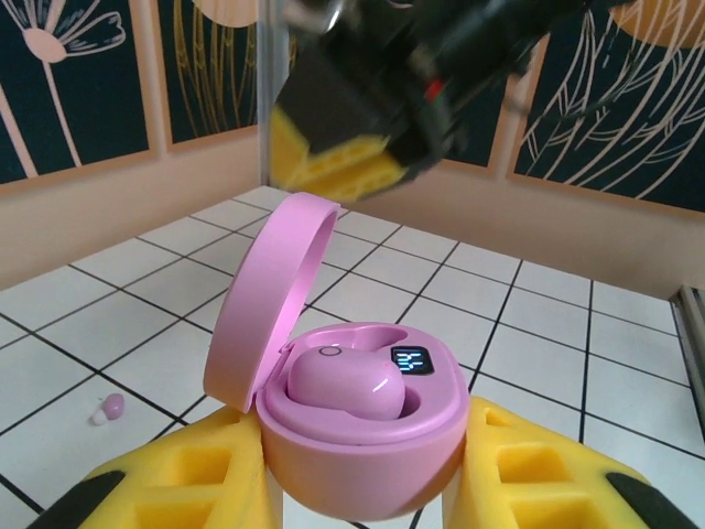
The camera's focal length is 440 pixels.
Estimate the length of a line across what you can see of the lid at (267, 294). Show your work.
Real span ≈ 3.7 cm
Endpoints: (218, 399), (313, 197)
Apparent span = √((313 − 218)² + (399 − 197)²) = 223 px
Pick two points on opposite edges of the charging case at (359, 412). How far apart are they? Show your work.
Real span ≈ 4.9 cm
Endpoints: (244, 261), (428, 502)
Apparent span = √((428 − 244)² + (502 − 261)²) = 303 px
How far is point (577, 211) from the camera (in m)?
0.67
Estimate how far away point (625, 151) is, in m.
0.61
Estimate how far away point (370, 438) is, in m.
0.07
